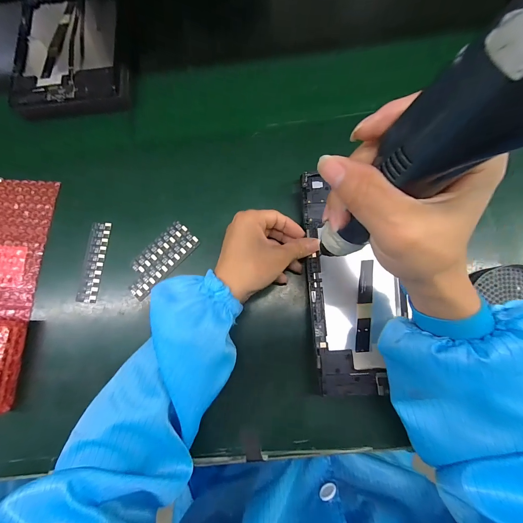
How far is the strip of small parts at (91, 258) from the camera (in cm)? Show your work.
Opposite edges: (103, 222), (86, 303)
True size ≈ 10.1 cm
Size in pixels = √((103 − 86)² + (303 − 222)²) = 83 px
Focal length ≈ 260 px
Distance = focal length × true size / size in pixels = 260 × 10.1 / 83 = 31.6 cm
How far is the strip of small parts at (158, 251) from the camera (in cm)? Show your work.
Opposite edges: (138, 278), (189, 231)
True size ≈ 8.5 cm
Size in pixels = √((189 − 138)² + (278 − 231)²) = 69 px
Distance = focal length × true size / size in pixels = 260 × 8.5 / 69 = 32.0 cm
